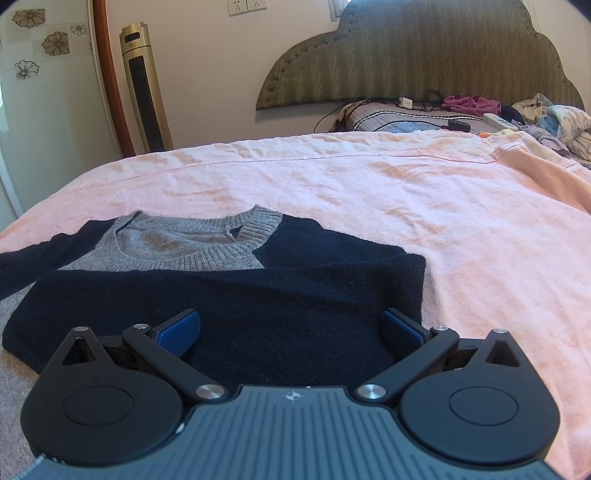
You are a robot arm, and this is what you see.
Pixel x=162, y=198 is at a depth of 33.9 cm.
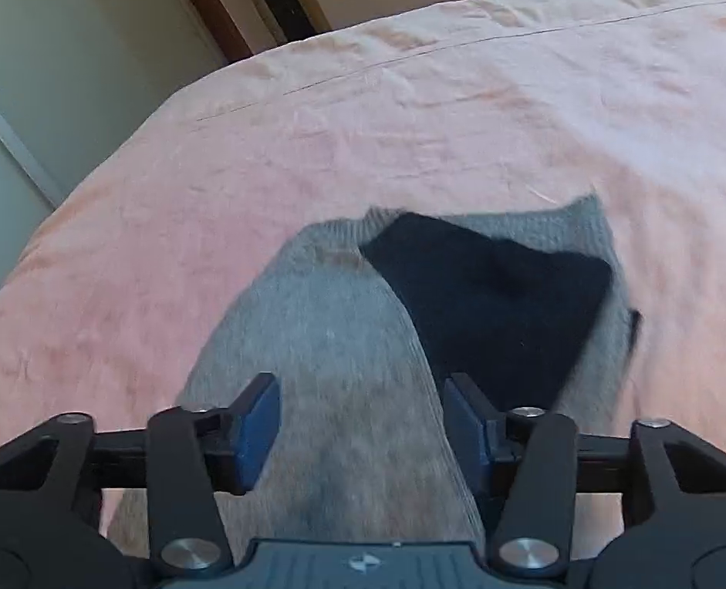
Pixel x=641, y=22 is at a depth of 40.1 cm.
